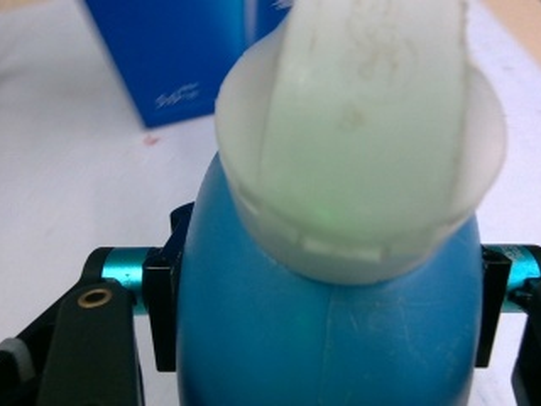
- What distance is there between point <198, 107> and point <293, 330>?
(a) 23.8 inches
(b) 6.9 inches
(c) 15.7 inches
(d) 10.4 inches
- d
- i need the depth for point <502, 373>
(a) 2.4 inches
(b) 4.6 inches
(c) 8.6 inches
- c
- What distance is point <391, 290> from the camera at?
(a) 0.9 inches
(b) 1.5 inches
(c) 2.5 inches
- c
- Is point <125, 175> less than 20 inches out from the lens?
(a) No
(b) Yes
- b
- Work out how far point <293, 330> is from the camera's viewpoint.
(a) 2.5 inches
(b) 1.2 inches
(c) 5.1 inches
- a
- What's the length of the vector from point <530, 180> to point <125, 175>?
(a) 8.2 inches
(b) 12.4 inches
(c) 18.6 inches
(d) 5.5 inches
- b
